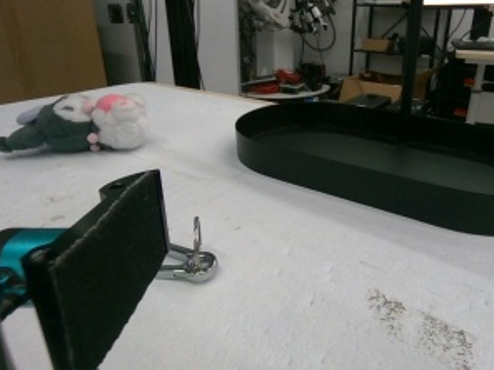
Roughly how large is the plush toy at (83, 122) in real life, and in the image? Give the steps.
True span ≈ 12.3 cm
Endpoints: (20, 124), (145, 122)
Span in the image = √((145 - 20)² + (124 - 122)²) = 125 px
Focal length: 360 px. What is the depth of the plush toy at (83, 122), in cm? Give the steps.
Depth = focal length · true span / span in the image = 360 · 12.3 / 125 = 35.4 cm
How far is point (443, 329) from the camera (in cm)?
16.2
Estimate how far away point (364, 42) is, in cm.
309.8
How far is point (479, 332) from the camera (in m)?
0.160
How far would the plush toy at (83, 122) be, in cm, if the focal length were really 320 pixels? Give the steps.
Depth = focal length · true span / span in the image = 320 · 12.3 / 125 = 31.5 cm
